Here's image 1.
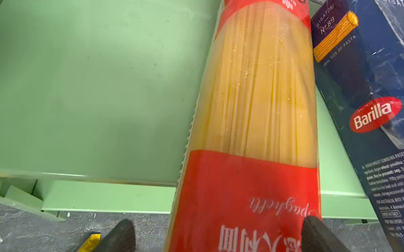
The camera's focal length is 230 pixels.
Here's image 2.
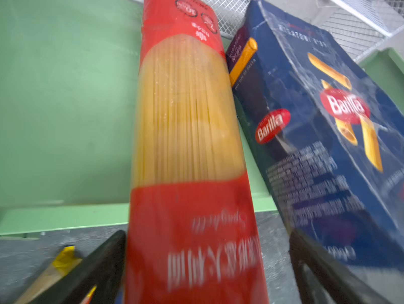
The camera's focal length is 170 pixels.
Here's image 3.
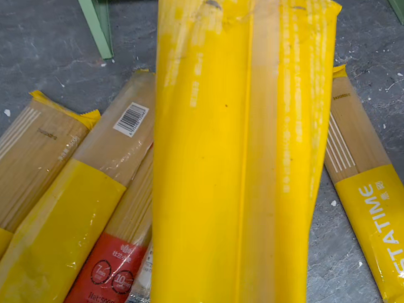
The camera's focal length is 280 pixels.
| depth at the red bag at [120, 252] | 28 centimeters |
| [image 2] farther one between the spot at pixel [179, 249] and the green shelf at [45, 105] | the green shelf at [45, 105] |
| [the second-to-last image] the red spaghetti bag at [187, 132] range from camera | 10 centimeters |
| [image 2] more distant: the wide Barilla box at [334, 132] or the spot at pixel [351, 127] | the spot at pixel [351, 127] |
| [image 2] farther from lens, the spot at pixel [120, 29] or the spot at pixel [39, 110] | the spot at pixel [120, 29] |
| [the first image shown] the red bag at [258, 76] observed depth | 13 centimeters |
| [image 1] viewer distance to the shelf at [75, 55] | 14 centimeters |
